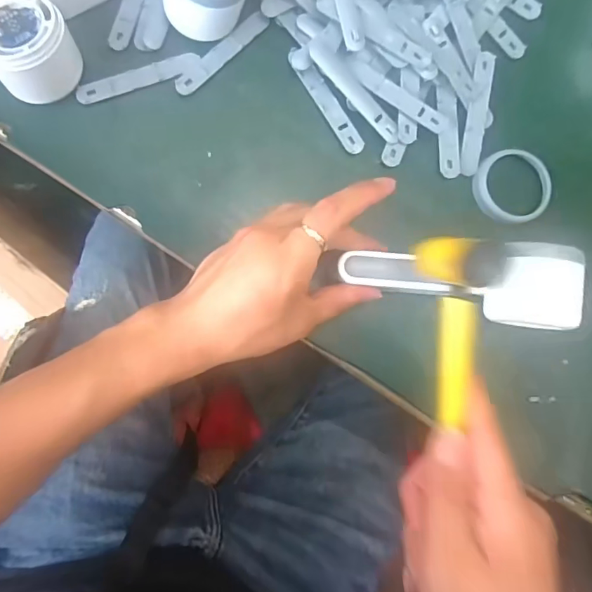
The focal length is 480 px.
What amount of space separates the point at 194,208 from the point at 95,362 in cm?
12.9

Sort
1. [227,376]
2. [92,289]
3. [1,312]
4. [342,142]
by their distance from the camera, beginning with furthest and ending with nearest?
1. [227,376]
2. [1,312]
3. [92,289]
4. [342,142]

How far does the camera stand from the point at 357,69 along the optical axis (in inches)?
13.95

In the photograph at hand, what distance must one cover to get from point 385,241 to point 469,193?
0.075m

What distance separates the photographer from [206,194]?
343mm

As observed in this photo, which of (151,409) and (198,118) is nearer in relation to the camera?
(198,118)

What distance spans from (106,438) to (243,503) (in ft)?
0.535

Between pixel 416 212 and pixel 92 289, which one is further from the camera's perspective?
pixel 92 289

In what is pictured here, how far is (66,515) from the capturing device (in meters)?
0.419

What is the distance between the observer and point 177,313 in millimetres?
301

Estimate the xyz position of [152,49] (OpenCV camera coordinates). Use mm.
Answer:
(-111, -189, 338)

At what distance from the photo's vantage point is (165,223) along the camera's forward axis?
338mm

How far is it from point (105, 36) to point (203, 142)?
110 mm

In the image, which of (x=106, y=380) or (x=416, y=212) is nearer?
(x=106, y=380)

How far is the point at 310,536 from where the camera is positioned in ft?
1.680

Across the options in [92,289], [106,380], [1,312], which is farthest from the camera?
[1,312]

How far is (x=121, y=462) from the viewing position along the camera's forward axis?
1.451 feet

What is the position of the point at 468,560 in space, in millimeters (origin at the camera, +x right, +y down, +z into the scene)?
(80, 125, 253)

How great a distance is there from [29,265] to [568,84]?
1.804 feet

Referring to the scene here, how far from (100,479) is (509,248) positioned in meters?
0.391

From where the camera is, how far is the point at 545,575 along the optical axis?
0.859 feet

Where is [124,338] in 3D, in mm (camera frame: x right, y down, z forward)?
(-110, 26, 295)

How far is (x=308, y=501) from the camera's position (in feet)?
1.770
